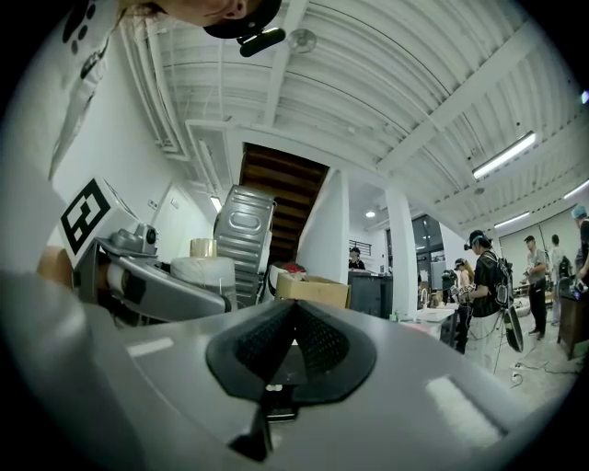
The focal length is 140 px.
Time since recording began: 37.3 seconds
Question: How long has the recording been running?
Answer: 37.3 seconds

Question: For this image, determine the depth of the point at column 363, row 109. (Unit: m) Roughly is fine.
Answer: 1.2

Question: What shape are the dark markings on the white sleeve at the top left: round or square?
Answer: Round

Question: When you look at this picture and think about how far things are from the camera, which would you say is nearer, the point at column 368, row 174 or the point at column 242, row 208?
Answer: point at column 242, row 208

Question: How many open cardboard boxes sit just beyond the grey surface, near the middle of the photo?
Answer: One

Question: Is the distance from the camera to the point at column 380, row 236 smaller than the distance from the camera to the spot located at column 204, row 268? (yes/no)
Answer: No

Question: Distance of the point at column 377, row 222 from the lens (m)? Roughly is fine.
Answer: 7.4

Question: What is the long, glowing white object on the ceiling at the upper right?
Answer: A ceiling light

